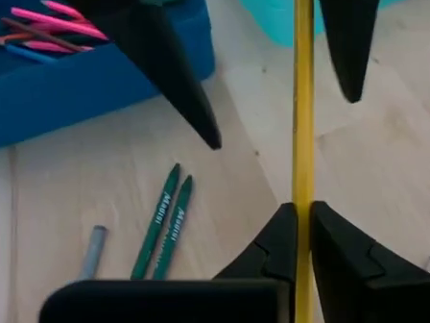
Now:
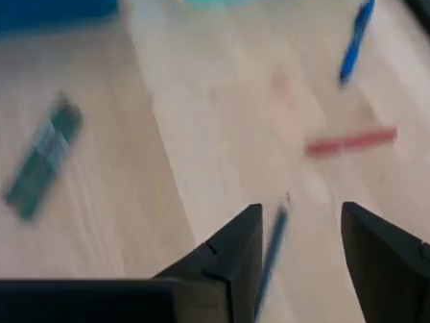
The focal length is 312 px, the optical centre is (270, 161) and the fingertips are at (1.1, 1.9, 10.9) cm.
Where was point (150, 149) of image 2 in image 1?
[264, 210]
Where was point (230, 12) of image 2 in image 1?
[327, 47]
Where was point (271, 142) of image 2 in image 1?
[397, 191]
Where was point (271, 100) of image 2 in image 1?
[387, 142]
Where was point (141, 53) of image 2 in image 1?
[241, 106]
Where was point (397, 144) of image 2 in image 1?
out of view
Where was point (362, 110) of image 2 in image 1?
out of view
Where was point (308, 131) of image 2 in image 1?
out of view
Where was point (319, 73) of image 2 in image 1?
out of view
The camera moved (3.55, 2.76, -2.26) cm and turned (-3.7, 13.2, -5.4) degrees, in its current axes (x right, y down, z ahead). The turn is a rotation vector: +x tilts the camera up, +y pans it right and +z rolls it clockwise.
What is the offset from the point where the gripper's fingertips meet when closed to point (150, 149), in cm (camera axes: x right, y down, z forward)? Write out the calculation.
Same point in image 1: (264, 210)
Lens distortion: small
Without the rotation = (264, 210) rotated by (3.7, -13.2, 5.4) degrees = (187, 186)
Parallax in x = 187 - 150 = 37 px
Pixels from centre = 187 - 270 = -83 px
Depth = (focal length * move right - pixels from centre * move ahead) / parallax = (312 * 3.55 - (-83) * (-2.26)) / 37 = (1107.6 - 187.58) / 37 = 920.02 / 37 = 24.9 cm
Right of the camera = (x - centre x) * depth / focal length = (150 - 270) * 24.9 / 312 = -9.6 cm
Down from the camera = (y - centre y) * depth / focal length = (149 - 161) * 24.9 / 312 = -1.0 cm
Offset = (right, down, depth) - fingertips = (-9.6, -1.0, 24.9) - (1.1, 1.9, 10.9) = (-10.7, -2.9, 14.0) cm
Would the fingertips close on that exact spot? no
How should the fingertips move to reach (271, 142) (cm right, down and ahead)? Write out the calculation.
Same point in image 1: (397, 191)
Lens distortion: small
Without the rotation = (397, 191) rotated by (3.7, -13.2, 5.4) degrees = (317, 177)
Parallax in x = 317 - 271 = 46 px
Pixels from centre = 317 - 270 = 47 px
Depth = (focal length * move right - pixels from centre * move ahead) / parallax = (312 * 3.55 - 47 * (-2.26)) / 46 = (1107.6 - (-106.22)) / 46 = 1213.82 / 46 = 26.4 cm
Right of the camera = (x - centre x) * depth / focal length = (271 - 270) * 26.4 / 312 = 0.1 cm
Down from the camera = (y - centre y) * depth / focal length = (142 - 161) * 26.4 / 312 = -1.6 cm
Offset = (right, down, depth) - fingertips = (0.1, -1.6, 26.4) - (1.1, 1.9, 10.9) = (-1.0, -3.5, 15.5) cm
Would the fingertips close on that exact spot? no
